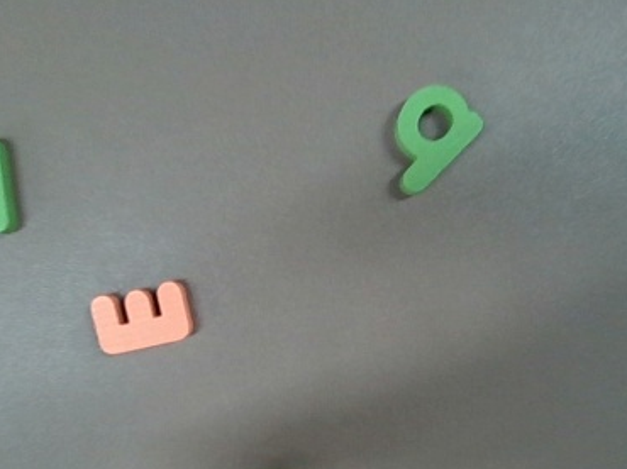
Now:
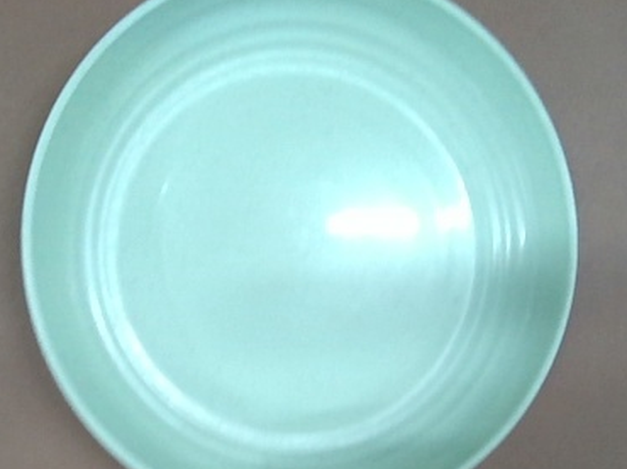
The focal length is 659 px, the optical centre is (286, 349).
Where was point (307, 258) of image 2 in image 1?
out of view
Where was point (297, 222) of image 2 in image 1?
out of view
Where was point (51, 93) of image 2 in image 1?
out of view
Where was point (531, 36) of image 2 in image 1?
out of view
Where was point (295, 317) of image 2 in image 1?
out of view
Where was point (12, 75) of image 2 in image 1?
out of view
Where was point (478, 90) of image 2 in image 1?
out of view
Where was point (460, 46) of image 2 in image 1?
out of view
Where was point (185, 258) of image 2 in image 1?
out of view
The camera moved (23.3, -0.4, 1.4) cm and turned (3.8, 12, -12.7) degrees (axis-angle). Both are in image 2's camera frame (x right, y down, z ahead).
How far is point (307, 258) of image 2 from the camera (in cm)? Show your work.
Same point in image 1: out of view, so can't triangulate
Estimated depth ~ 25.0 cm
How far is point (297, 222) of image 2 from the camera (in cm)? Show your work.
Same point in image 1: out of view, so can't triangulate
Estimated depth ~ 24.8 cm
